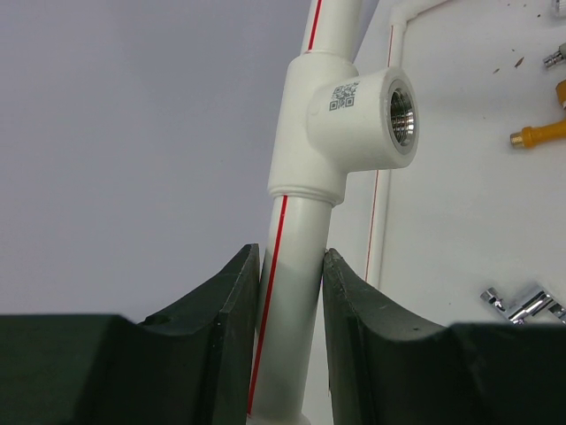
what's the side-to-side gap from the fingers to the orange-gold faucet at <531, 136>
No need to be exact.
It's 29cm to the right.

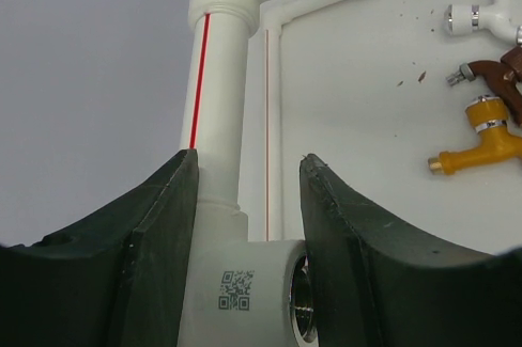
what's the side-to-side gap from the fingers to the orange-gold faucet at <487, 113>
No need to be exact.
It's 26cm to the right.

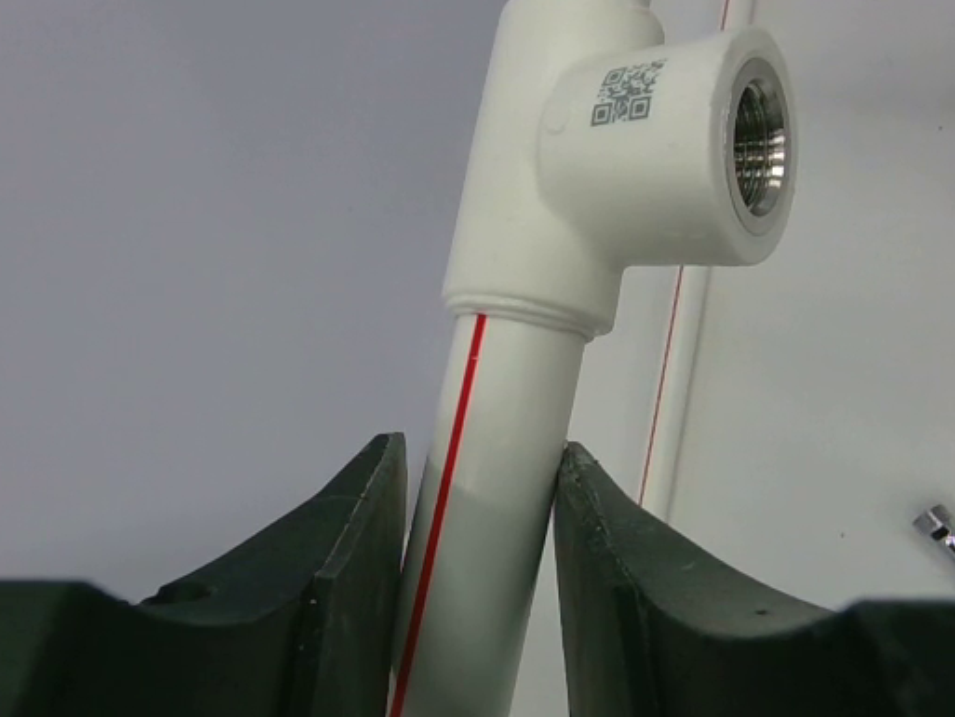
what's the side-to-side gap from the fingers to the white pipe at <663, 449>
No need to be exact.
It's 14cm to the right.

